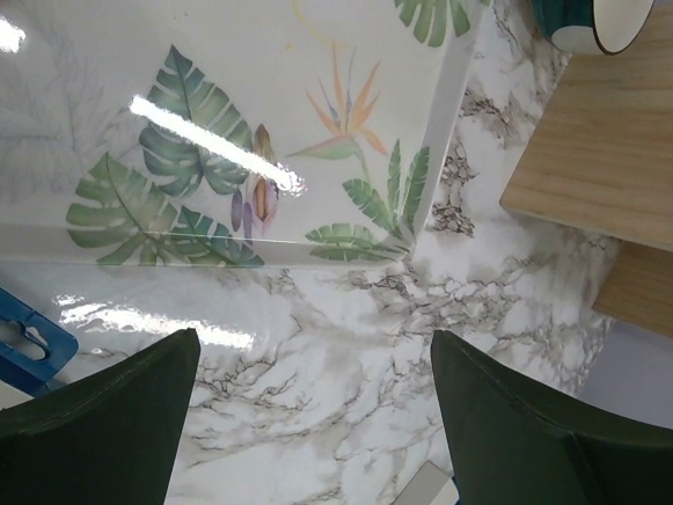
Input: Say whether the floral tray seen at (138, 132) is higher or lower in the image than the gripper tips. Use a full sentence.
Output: In the image, the floral tray seen at (138, 132) appears higher than the gripper tips.
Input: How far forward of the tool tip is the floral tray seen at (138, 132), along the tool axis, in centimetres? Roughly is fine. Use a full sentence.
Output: Counting only the direction the gripper points, the floral tray seen at (138, 132) is ahead of the jaw tips by 10 centimetres.
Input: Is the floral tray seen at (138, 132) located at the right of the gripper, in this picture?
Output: no
